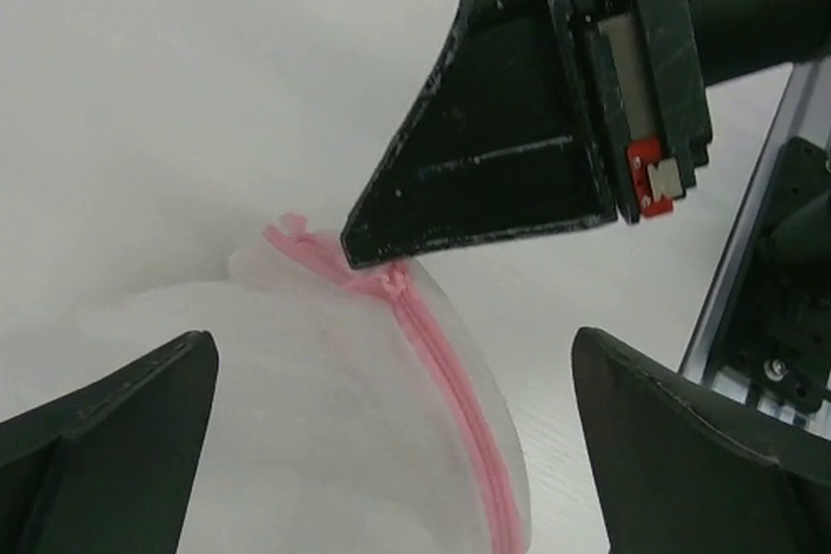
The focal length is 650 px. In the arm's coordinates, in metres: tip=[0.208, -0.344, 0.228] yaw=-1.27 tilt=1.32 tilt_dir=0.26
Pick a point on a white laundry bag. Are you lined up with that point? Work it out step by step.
White laundry bag: at (362, 478)
Spot straight below the gripper: (331, 470)
Gap right in the image ≈ 0.016 m
Gap up in the image ≈ -0.004 m
Image right, in the arm's axes = (cos(yaw), sin(yaw)) = (cos(-1.27), sin(-1.27)) = (0.296, -0.955)
Image up, in the arm's axes = (-sin(yaw), cos(yaw)) = (0.955, 0.296)
Move = gap right * image right + gap up * image up = 0.016 * (0.296, -0.955) + (-0.004) * (0.955, 0.296) = (0.001, -0.016) m
New position = tip + move = (0.208, -0.344) + (0.001, -0.016) = (0.209, -0.360) m
Length of the move = sqrt(0.001^2 + (-0.016)^2) = 0.016 m
Lined up (within 0.02 m)? 0.016 < 0.02, so yes
